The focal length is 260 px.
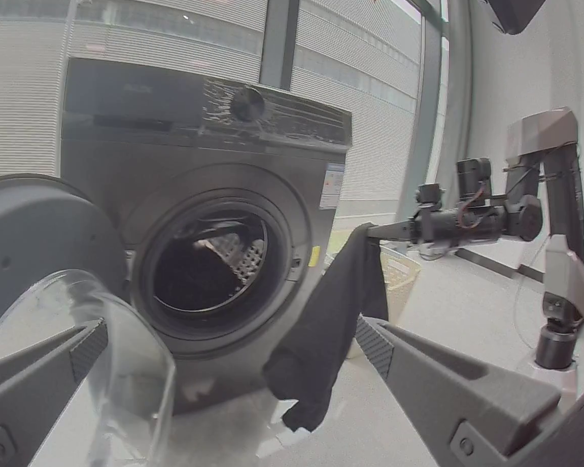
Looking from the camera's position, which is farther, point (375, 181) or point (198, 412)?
point (375, 181)

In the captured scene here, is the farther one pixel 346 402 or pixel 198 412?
pixel 346 402

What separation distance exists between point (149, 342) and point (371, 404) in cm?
81.6

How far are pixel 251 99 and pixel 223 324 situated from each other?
485 millimetres

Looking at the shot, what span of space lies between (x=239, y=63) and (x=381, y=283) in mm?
1032

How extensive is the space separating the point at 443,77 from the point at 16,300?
2.687 m

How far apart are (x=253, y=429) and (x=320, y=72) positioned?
150.4 centimetres

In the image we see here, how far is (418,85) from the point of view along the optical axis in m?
1.901

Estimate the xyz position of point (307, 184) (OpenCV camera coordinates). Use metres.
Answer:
(0.034, -0.105, 0.569)

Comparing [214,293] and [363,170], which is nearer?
[214,293]

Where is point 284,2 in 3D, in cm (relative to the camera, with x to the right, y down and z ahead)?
(2.3, -98.4, 88.7)

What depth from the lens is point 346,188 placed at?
1.694 metres

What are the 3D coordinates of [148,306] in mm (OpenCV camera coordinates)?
(-262, 146, 447)

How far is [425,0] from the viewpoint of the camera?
1.502m

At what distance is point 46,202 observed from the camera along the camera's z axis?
5.55 inches

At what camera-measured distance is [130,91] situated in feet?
0.950

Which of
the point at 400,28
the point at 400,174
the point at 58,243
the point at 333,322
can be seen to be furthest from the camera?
the point at 400,174

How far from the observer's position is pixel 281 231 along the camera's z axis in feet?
1.899

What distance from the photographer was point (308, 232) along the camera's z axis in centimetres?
63.0

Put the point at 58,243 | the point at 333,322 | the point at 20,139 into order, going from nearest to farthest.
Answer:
the point at 58,243 < the point at 333,322 < the point at 20,139

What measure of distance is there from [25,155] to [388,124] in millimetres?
2081

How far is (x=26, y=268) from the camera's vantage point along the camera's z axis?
12.7 centimetres

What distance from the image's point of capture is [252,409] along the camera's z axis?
721 millimetres
